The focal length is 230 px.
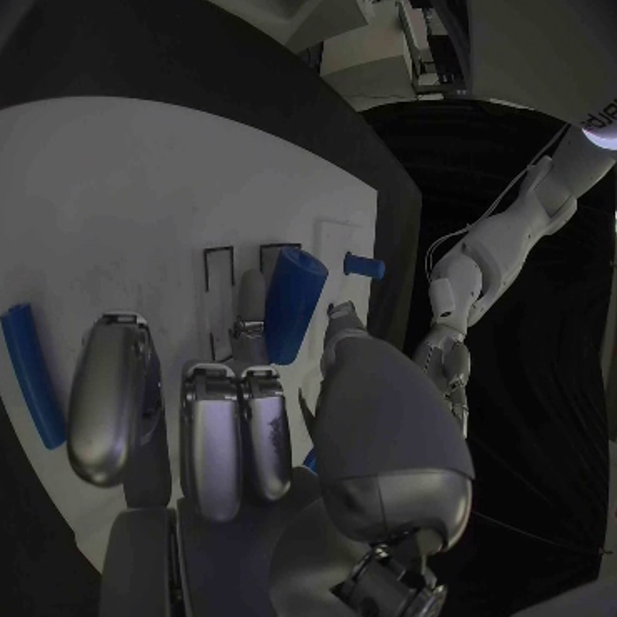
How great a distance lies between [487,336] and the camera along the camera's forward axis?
72.0 cm

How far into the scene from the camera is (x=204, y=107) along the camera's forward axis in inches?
4.21

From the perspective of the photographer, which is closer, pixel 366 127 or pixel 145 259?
pixel 145 259

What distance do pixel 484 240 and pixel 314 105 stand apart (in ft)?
1.245

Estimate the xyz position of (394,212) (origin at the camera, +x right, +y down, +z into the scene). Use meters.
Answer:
(0.151, -0.136, 0.372)

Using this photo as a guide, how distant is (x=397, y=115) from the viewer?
1.094 metres

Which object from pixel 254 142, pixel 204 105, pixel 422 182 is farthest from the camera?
pixel 422 182

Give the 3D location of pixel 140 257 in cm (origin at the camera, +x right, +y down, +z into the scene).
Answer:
(-8.6, -2.3, 9.6)

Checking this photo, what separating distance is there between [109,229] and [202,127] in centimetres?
7.0

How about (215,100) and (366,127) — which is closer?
(215,100)

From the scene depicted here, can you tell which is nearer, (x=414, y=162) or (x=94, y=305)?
(x=94, y=305)

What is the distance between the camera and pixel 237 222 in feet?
0.460

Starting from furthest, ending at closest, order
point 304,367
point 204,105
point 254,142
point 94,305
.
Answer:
point 304,367
point 254,142
point 204,105
point 94,305

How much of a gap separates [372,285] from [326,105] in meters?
0.212

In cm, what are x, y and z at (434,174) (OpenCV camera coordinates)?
(64.8, -56.2, 100.4)

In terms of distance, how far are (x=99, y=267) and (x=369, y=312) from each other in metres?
0.332

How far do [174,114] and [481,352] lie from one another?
0.998m

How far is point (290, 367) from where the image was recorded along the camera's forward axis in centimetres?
20.1

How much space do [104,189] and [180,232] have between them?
0.046m

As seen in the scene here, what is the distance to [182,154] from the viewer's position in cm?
10.4

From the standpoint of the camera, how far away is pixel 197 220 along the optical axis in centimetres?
11.9

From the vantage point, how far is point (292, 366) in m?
0.202

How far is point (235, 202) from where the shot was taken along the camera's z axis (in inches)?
5.39
